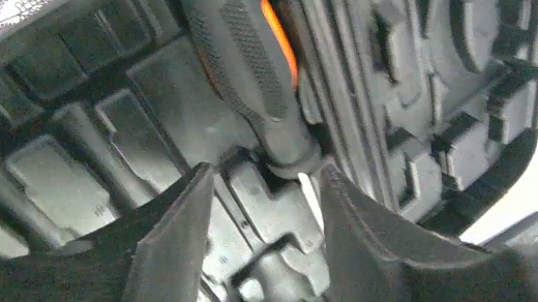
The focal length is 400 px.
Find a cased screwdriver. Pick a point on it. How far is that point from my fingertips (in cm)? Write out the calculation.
Where the fingertips would meet: at (264, 170), depth ≈ 14.9 cm
Cased screwdriver: at (241, 63), depth ≈ 14.5 cm
Ahead = object depth − fingertip depth = 14.5 − 14.9 = -0.4 cm
Right of the fingertips ≈ -0.8 cm
Down from the fingertips ≈ -3.9 cm
Distance = √(ahead² + right² + down²) = √((-0.4)² + (-0.8)² + (-3.9)²) = 4.0 cm
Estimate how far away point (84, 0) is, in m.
0.12
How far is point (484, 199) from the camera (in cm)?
29.0
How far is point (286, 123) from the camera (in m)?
0.17
